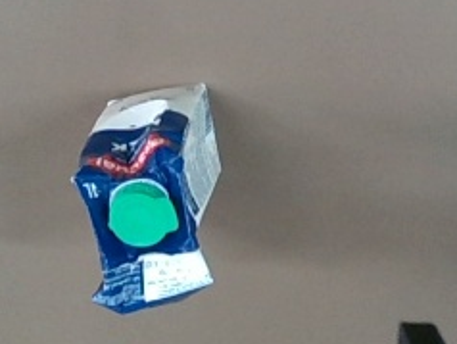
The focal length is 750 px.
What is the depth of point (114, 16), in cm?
54.9
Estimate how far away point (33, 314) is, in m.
0.59
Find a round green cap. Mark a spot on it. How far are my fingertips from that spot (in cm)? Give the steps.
Where the fingertips would meet: pixel (186, 341), depth ~ 16.4 cm
Round green cap: pixel (143, 212), depth ~ 37.2 cm
Forward = object depth - fingertip depth = 37.2 - 16.4 = 20.8 cm
Right of the fingertips ~ -3.5 cm
Down from the fingertips ~ 1.1 cm
Straight-line distance = sqrt(forward**2 + right**2 + down**2) = sqrt(20.8**2 + (-3.5)**2 + 1.1**2) = 21.1 cm
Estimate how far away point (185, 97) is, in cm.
50.6
